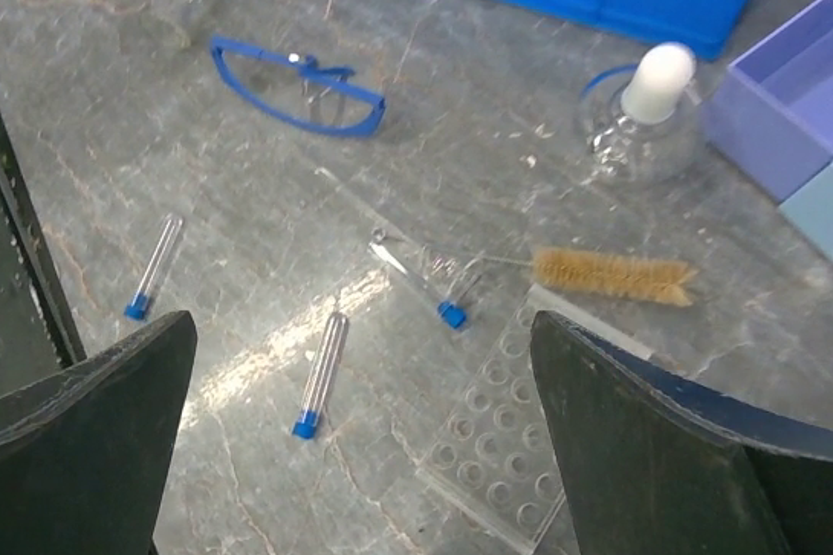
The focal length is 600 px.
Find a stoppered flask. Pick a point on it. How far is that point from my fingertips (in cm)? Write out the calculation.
Where the fingertips would meet: at (360, 332), depth ≈ 14.9 cm
Stoppered flask: at (644, 118), depth ≈ 33.9 cm
Forward = object depth - fingertip depth = 33.9 - 14.9 = 19.0 cm
Right of the fingertips ≈ 15.9 cm
Down from the fingertips ≈ -9.5 cm
Distance = √(forward² + right² + down²) = √(19.0² + 15.9² + (-9.5)²) = 26.5 cm
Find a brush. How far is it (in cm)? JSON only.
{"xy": [615, 274], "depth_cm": 36.2}
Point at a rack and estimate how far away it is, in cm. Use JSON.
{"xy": [518, 431], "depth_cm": 36.1}
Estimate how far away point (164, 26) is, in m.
0.53
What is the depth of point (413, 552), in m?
0.36
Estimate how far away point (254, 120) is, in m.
0.48
